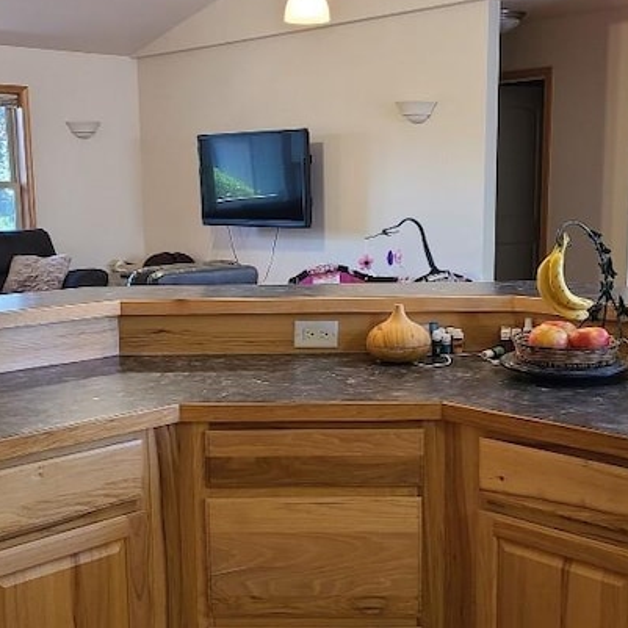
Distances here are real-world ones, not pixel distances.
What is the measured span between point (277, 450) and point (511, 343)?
2.57 feet

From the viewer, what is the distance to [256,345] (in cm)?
252

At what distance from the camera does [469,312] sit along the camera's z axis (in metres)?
2.51

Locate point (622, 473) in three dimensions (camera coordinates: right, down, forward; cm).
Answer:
(53, 28, 166)

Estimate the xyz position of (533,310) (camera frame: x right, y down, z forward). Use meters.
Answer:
(0.55, -0.01, 2.45)

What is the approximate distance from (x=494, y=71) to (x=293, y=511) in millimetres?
4152

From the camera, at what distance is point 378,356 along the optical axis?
233 cm

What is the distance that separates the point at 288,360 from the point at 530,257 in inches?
197

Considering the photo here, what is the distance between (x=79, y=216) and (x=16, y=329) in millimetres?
5512

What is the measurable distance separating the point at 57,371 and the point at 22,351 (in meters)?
0.10

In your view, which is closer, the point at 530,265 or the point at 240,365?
the point at 240,365

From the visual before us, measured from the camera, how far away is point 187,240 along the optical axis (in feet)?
25.3

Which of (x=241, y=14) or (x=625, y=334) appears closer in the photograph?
(x=625, y=334)

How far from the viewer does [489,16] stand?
5.48 metres

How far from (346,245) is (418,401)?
15.0 ft

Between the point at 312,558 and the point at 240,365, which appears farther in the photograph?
the point at 240,365

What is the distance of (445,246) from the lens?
19.2 ft

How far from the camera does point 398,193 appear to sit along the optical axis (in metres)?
6.08

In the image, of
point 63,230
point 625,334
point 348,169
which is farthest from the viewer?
point 63,230

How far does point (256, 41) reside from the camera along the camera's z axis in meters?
6.84

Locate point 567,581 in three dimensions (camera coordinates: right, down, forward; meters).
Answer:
(0.47, 0.50, 1.78)

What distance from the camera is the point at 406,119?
5986 millimetres

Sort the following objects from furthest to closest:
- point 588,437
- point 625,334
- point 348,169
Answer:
point 348,169 > point 625,334 > point 588,437
